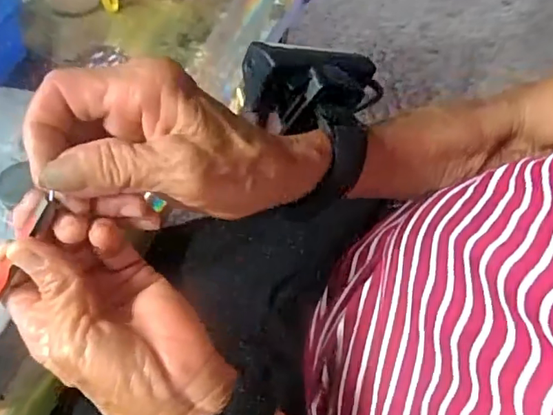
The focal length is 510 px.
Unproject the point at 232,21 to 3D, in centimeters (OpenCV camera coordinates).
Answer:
(-5.0, -19.5, 57.5)

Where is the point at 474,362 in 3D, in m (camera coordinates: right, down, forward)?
(0.091, 0.073, 0.240)

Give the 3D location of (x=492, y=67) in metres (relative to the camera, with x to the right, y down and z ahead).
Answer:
(0.490, -0.312, 1.283)

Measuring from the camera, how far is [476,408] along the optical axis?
0.228 m

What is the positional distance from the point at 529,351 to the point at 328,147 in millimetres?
128

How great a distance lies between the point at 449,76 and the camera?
1.261 metres

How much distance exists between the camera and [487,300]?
0.247 meters

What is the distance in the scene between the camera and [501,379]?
0.225 meters

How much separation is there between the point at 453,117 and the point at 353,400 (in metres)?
0.181

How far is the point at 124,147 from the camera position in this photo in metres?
0.206

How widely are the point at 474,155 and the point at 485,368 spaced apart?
14.1 cm

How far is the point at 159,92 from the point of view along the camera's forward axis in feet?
0.681

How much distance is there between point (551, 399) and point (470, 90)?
1161mm

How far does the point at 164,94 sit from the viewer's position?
20.9 centimetres

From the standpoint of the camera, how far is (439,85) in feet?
4.086

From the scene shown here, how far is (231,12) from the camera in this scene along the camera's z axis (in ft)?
1.889
